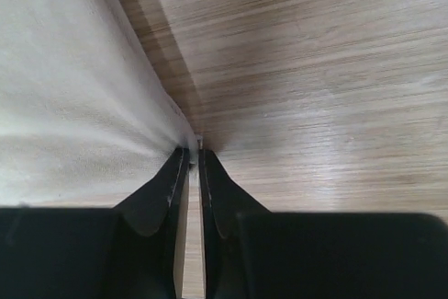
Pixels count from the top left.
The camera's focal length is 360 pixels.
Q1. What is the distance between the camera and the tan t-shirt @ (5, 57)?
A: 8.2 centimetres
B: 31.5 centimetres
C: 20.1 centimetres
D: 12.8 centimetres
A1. D

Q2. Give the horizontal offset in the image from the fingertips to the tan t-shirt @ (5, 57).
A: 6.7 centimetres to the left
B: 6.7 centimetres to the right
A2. A

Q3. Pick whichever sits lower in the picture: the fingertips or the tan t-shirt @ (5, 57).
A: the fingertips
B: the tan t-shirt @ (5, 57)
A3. A

